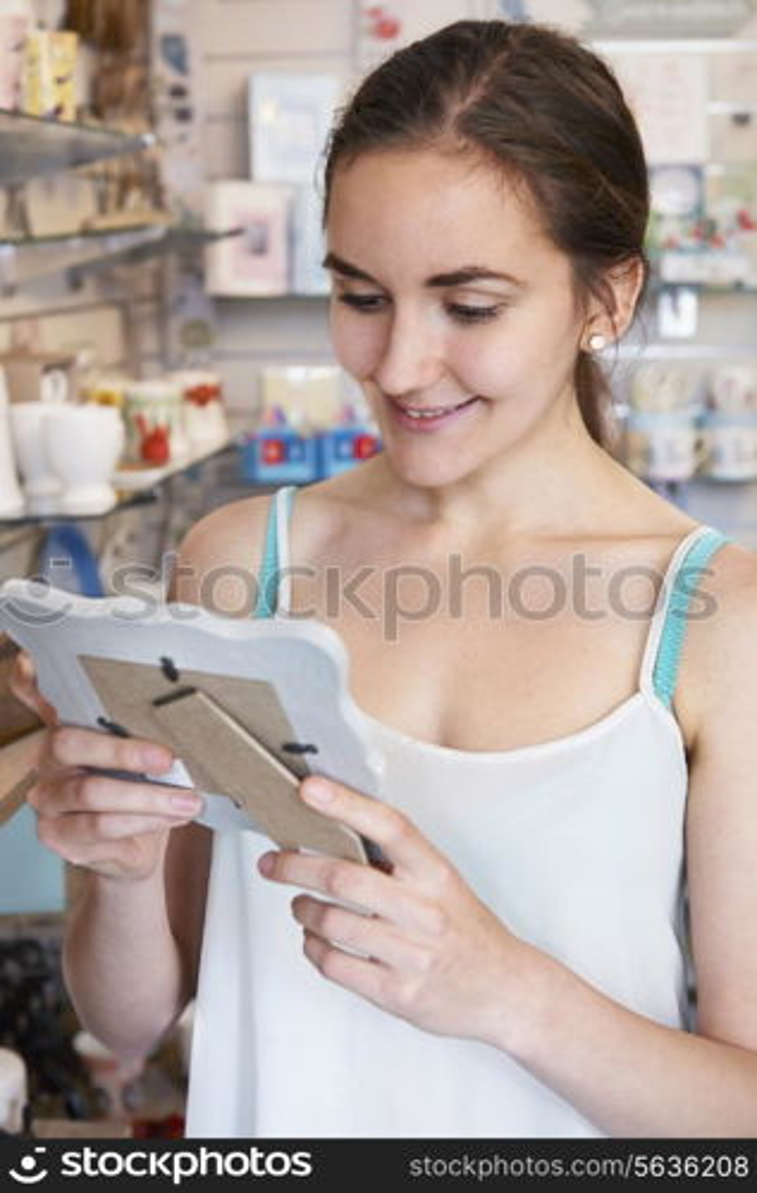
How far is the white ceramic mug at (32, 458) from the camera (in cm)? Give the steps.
Edge pixels: (27, 402), (43, 514)
Real span ≈ 15.6 cm
Span in pixels = √((43 − 27)² + (514 − 402)²) = 113 px
Focal length ≈ 1560 px
Depth = focal length × real span / span in pixels = 1560 × 15.6 / 113 = 215.4 cm
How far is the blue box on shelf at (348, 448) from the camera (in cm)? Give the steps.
Edge pixels: (318, 464), (377, 431)
Real span ≈ 15.1 cm
Span in pixels = √((377 − 318)² + (464 − 431)²) = 68 px
Depth = focal length × real span / span in pixels = 1560 × 15.1 / 68 = 346.4 cm
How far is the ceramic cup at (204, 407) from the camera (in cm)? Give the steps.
Edge pixels: (195, 370), (210, 449)
Real span ≈ 16.7 cm
Span in pixels = √((210 − 195)² + (449 − 370)²) = 80 px
Depth = focal length × real span / span in pixels = 1560 × 16.7 / 80 = 325.6 cm
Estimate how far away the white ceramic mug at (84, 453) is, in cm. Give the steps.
Edge pixels: (83, 405), (83, 516)
Real span ≈ 15.5 cm
Span in pixels = 516 − 405 = 111 px
Depth = focal length × real span / span in pixels = 1560 × 15.5 / 111 = 217.8 cm
